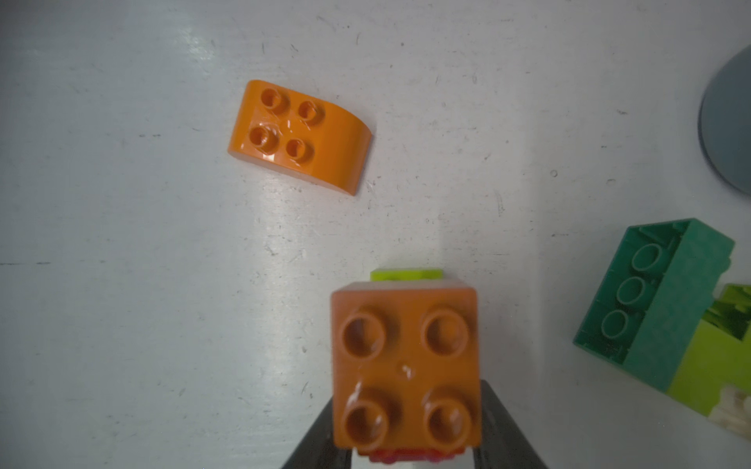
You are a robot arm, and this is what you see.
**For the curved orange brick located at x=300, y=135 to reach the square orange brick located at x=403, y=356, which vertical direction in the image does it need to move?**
Down.

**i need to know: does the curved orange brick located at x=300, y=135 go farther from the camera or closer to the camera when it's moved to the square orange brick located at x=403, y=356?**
Closer.

